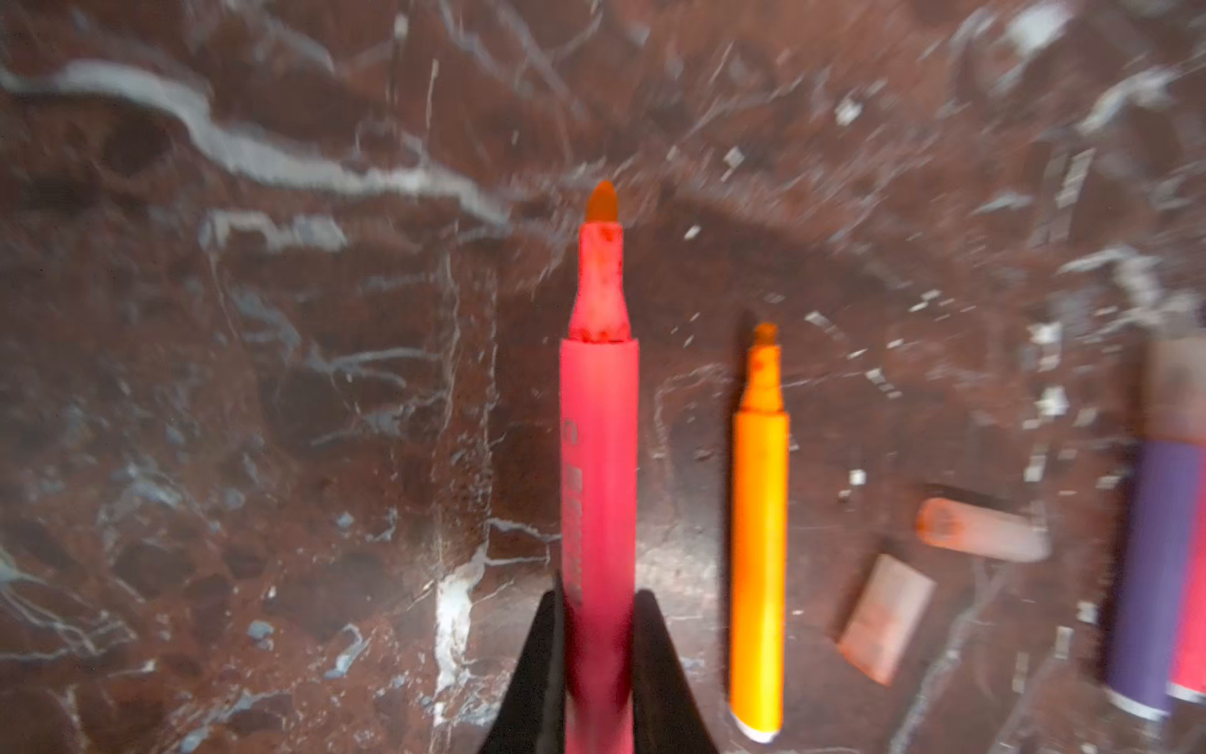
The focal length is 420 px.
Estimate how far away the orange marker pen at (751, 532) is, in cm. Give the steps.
Real span ≈ 1.6 cm
Endpoints: (732, 532), (786, 533)
Apparent span = √((786 − 732)² + (533 − 532)²) = 54 px
Distance = focal length × real span ÷ apparent span = 420 × 1.6 ÷ 54 = 12.4 cm
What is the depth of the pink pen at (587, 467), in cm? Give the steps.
Real span ≈ 1.4 cm
Endpoints: (561, 467), (635, 467)
Apparent span = 635 − 561 = 74 px
Distance = focal length × real span ÷ apparent span = 420 × 1.4 ÷ 74 = 7.9 cm
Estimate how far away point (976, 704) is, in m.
0.16
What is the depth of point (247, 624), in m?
0.12
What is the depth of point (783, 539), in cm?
13.2
